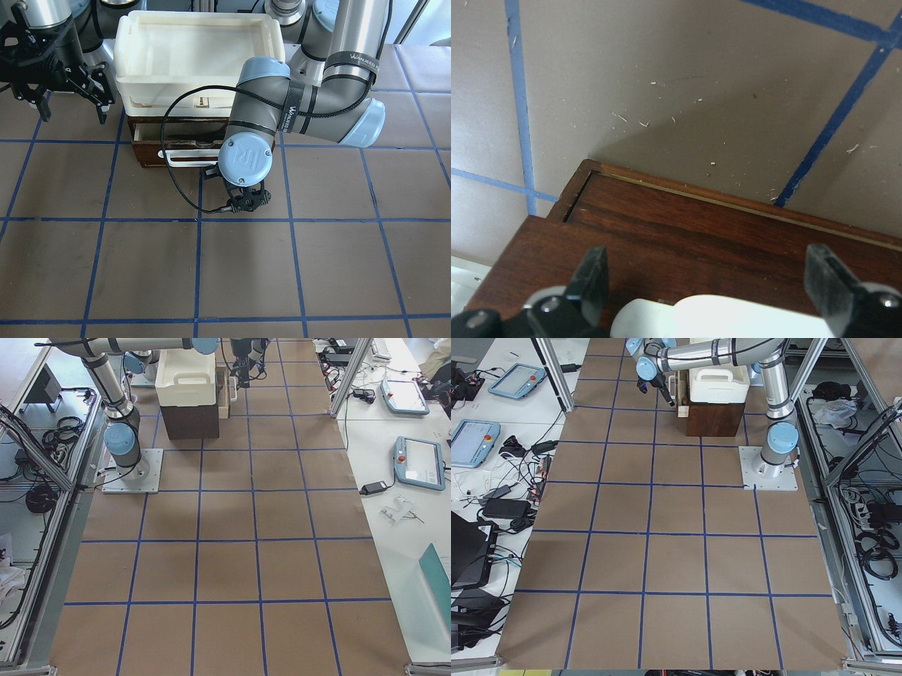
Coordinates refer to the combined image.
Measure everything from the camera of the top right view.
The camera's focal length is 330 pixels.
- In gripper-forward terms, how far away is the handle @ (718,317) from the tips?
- 2.2 cm
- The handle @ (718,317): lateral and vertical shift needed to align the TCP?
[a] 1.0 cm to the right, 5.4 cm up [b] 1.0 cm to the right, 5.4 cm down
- b
